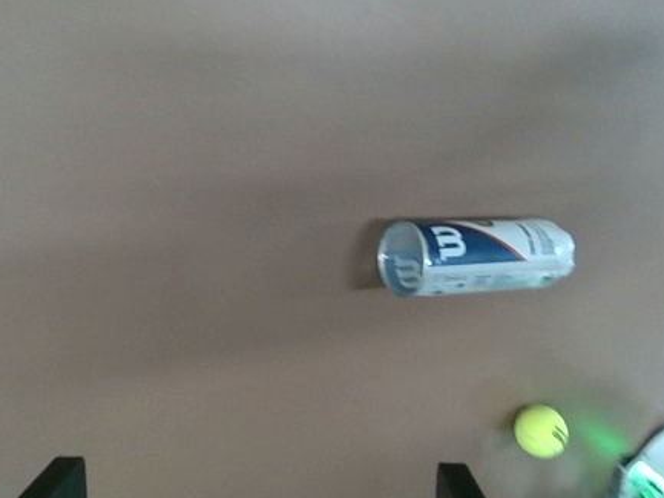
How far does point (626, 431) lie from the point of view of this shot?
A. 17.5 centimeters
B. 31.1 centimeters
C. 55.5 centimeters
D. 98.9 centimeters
D

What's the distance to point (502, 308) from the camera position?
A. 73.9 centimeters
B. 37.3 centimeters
A

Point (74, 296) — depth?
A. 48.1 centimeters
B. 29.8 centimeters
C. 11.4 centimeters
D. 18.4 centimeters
A

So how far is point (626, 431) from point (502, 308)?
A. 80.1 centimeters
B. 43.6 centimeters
B

